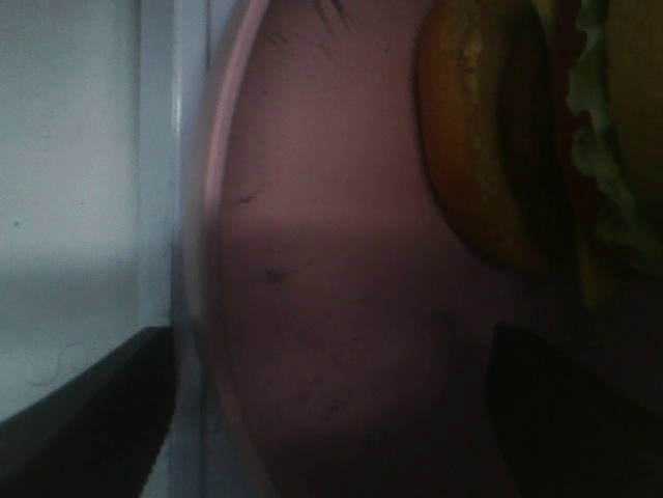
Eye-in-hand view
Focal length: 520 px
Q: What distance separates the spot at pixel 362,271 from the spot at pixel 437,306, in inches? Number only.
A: 1.3
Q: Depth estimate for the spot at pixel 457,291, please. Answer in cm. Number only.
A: 17.2
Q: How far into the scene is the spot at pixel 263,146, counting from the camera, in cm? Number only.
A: 12.8
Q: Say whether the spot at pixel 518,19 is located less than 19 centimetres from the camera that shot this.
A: yes
